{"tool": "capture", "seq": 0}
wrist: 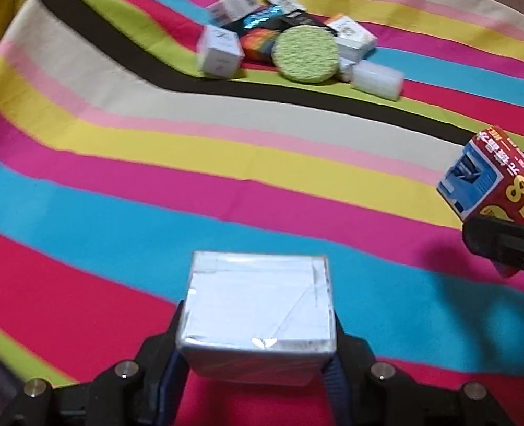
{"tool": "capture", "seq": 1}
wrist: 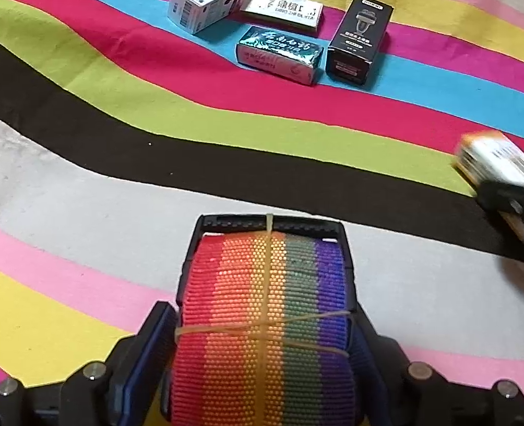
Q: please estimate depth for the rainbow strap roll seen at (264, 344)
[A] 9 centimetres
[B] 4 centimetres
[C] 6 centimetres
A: A
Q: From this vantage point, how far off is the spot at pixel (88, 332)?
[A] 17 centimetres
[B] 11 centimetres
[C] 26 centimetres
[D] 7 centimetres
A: B
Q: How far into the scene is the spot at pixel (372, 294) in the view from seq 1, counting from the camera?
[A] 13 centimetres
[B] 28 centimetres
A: A
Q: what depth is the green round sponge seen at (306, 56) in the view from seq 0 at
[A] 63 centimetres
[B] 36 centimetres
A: B
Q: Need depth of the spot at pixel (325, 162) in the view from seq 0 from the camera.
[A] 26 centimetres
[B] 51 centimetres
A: A
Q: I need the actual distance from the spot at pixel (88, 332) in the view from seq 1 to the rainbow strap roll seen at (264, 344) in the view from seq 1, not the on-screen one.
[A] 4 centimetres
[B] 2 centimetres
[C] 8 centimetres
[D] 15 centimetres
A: C
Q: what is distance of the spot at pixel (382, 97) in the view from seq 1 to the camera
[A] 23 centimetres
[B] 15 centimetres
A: A
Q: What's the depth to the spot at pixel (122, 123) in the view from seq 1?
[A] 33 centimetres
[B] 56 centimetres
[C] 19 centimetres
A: C
